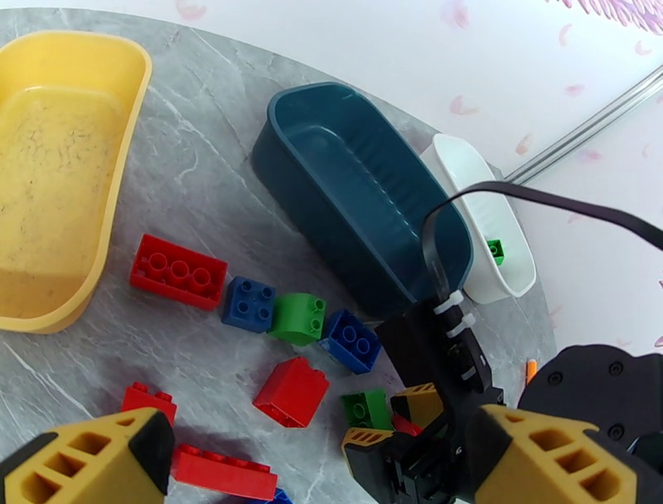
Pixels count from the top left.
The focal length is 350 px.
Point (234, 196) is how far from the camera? Roughly 11.6 inches from the viewpoint.
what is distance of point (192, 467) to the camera About 6.4 inches from the camera.
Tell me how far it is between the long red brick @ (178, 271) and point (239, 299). It's about 1.8 inches.
